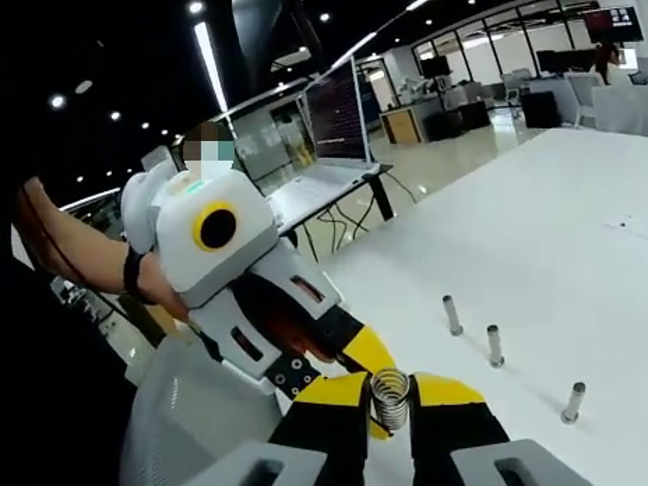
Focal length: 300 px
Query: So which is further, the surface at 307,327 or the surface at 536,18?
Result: I'd go with the surface at 536,18.
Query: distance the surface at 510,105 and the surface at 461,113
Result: My estimate is 1.05 m.
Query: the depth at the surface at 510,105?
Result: 4.25 m or so.
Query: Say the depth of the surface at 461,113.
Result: I'd estimate 4.47 m.
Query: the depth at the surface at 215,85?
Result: I'd say 4.42 m.
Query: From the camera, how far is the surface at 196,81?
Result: Roughly 4.12 m from the viewpoint.
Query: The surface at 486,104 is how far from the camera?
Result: It's about 4.64 m away.
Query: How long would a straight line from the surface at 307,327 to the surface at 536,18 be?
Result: Around 6.83 m, point to point.
